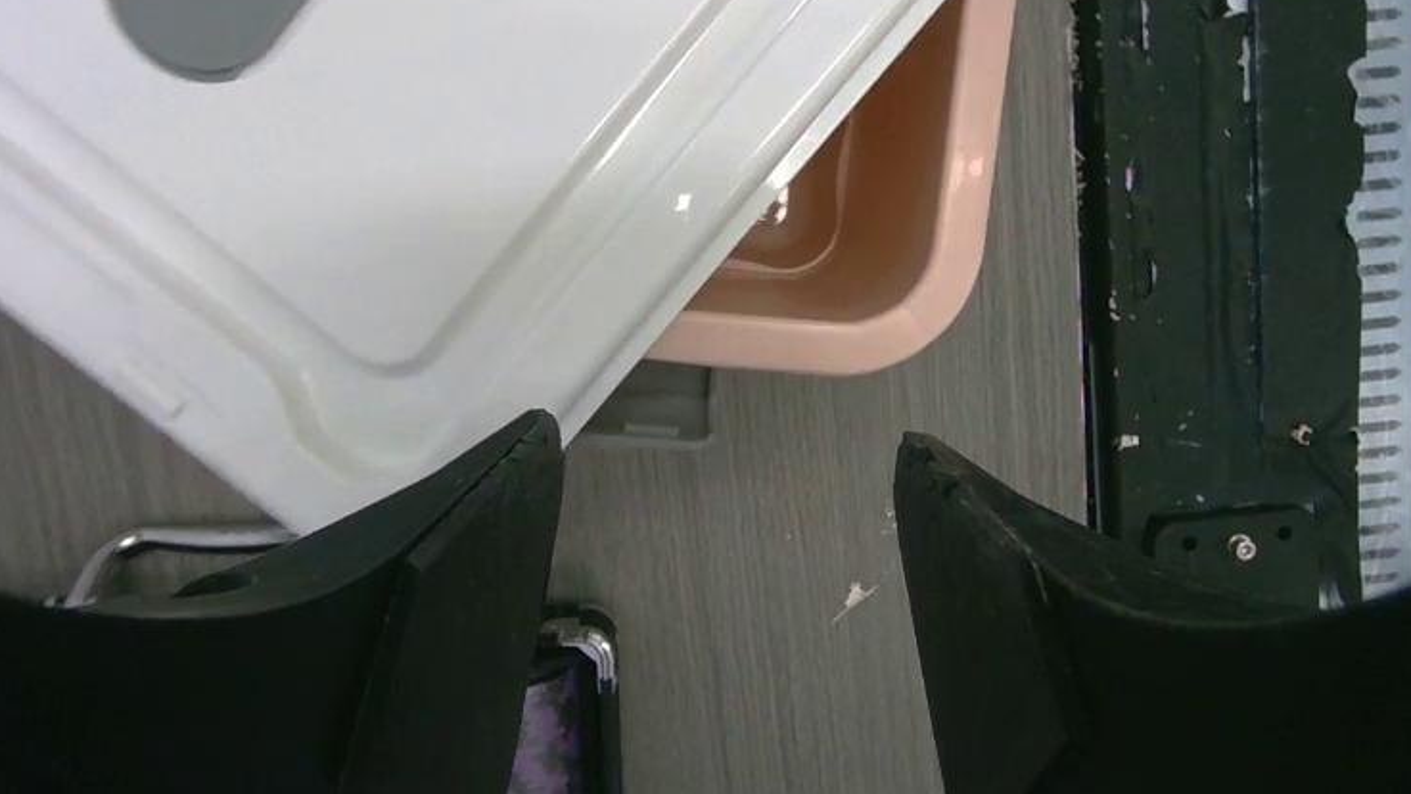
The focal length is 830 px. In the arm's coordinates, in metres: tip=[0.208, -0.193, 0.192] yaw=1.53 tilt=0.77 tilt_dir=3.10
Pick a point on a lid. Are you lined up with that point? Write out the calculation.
Lid: at (372, 131)
Going straight down, the gripper lands at: (730, 342)
Offset right in the image ≈ -0.070 m
Offset up in the image ≈ 0.058 m
Image right, in the arm's axes = (cos(yaw), sin(yaw)) = (cos(1.53), sin(1.53)) = (0.041, 0.999)
Image up, in the arm's axes = (-sin(yaw), cos(yaw)) = (-0.999, 0.041)
Move = offset right × image right + offset up × image up = -0.070 × (0.041, 0.999) + 0.058 × (-0.999, 0.041) = (-0.061, -0.068) m
New position = tip + move = (0.208, -0.193) + (-0.061, -0.068) = (0.147, -0.261) m
Length of the move = √((-0.061)² + (-0.068)²) = 0.091 m
Lined up (within 0.02 m)? 0.091 ≥ 0.02, so no
